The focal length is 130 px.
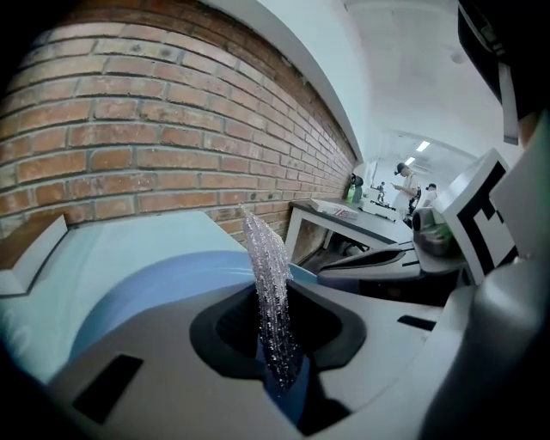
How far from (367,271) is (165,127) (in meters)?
0.461

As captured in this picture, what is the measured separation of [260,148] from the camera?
1.593ft

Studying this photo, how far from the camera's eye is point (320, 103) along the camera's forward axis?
2.211 feet

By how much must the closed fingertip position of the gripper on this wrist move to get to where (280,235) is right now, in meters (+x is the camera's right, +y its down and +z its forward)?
(0.047, 0.067, 0.700)

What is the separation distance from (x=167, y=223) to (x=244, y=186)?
0.299 meters

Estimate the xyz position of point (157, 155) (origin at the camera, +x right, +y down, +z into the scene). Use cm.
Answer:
(-28.8, -15.1, 24.9)

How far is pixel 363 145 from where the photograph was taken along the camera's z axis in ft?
4.849

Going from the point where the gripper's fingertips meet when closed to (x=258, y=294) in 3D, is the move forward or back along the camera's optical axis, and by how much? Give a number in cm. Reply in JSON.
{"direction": "back", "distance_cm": 2.6}

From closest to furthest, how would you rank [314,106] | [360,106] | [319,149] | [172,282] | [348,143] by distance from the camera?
1. [172,282]
2. [314,106]
3. [319,149]
4. [360,106]
5. [348,143]

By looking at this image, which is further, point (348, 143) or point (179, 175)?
point (348, 143)

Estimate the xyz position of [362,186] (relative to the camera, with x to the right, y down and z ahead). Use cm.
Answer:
(158.9, -52.5, 200.1)

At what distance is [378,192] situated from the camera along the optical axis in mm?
2131

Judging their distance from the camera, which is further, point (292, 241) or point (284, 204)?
point (292, 241)

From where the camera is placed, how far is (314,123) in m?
0.706

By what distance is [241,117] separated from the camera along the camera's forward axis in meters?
0.379

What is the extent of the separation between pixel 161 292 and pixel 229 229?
15.72 inches

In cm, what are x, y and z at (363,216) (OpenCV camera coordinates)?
(60.2, 0.8, 75.9)

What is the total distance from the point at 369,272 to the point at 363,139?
2025 millimetres

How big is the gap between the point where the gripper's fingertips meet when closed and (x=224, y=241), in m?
0.195

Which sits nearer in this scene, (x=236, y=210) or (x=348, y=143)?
(x=236, y=210)

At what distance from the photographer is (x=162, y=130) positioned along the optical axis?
23.4 cm

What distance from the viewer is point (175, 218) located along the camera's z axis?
307 mm

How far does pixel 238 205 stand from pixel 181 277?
38.8cm

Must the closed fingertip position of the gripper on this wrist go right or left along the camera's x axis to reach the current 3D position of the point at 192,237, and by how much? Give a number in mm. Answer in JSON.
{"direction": "left", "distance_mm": 180}

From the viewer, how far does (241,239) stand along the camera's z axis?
0.570 metres

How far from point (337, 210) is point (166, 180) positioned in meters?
0.717

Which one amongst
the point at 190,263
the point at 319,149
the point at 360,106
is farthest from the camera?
the point at 360,106
